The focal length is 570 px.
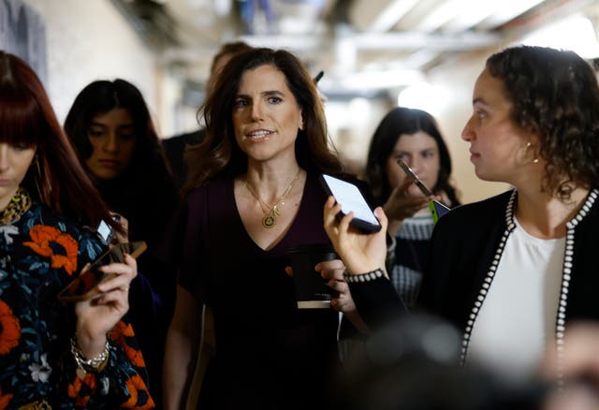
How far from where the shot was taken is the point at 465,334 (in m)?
1.08

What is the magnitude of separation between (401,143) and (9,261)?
1595 millimetres

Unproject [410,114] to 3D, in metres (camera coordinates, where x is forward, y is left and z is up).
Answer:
(2.32, -0.45, 0.37)

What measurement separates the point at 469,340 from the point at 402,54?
7626 millimetres

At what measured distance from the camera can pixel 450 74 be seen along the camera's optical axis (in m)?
7.58

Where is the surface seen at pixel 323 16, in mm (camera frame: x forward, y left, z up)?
(6703, -279, 2207)

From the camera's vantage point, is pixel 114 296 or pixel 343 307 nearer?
pixel 114 296

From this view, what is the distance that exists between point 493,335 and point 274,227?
613 millimetres

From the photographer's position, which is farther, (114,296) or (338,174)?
(338,174)

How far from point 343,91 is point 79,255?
30.7 ft

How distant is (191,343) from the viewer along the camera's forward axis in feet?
4.86

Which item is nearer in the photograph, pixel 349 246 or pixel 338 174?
pixel 349 246

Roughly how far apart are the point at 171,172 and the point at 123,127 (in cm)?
22

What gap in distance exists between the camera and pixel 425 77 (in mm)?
8617

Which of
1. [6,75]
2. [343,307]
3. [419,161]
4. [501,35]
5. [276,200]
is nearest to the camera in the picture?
[6,75]

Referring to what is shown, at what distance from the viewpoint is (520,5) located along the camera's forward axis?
5445 millimetres

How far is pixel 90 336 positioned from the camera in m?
1.02

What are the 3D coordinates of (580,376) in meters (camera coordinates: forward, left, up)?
(0.45, -0.22, -0.13)

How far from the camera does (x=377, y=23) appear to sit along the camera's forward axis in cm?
661

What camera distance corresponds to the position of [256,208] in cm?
149

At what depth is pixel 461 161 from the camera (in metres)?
2.43

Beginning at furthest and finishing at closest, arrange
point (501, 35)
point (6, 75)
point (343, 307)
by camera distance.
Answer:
point (501, 35), point (343, 307), point (6, 75)

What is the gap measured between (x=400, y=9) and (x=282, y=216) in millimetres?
5149
